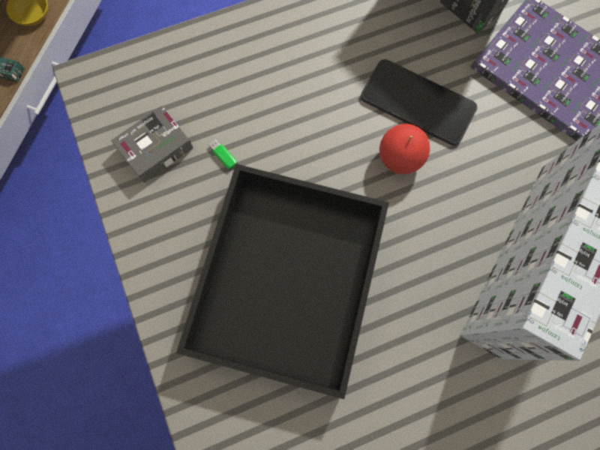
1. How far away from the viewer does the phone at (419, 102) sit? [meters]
About 0.723 metres.
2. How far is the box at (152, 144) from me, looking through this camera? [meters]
About 0.680 metres.
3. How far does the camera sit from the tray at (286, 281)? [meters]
About 0.660 metres.
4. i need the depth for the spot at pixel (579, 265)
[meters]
About 0.485 metres.
